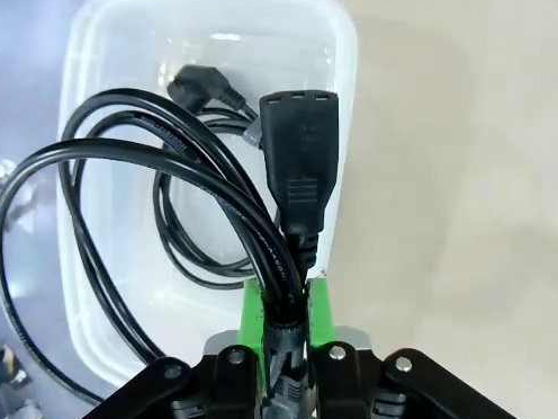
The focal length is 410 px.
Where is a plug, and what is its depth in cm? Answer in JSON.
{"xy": [298, 119], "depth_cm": 11.5}
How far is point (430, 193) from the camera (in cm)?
32.5
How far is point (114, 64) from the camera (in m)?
0.302
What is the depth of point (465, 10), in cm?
28.2
